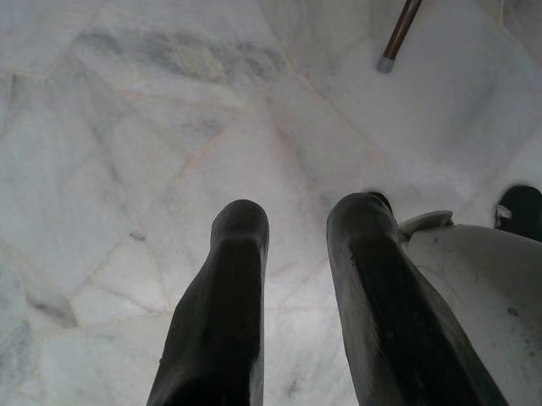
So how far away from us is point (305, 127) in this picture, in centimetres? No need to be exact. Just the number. 57
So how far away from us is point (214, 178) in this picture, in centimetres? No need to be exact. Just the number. 59
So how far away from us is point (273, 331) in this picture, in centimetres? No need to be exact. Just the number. 61
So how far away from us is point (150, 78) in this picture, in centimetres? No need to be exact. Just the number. 59
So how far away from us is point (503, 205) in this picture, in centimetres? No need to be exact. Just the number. 55
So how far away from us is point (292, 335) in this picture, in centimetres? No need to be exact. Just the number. 61
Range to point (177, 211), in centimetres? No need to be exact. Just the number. 61
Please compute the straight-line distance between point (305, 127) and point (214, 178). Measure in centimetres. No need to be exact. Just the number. 18
